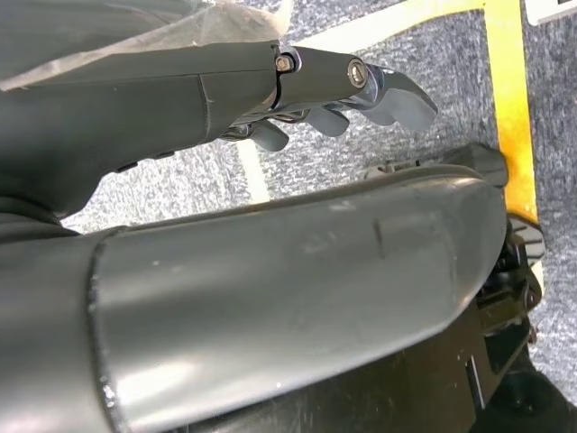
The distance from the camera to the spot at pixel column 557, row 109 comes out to 485 millimeters.
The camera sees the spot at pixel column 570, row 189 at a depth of 511 millimeters.
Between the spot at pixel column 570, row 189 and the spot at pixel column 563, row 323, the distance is 225 millimeters.
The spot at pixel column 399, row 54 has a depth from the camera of 558 millimeters.
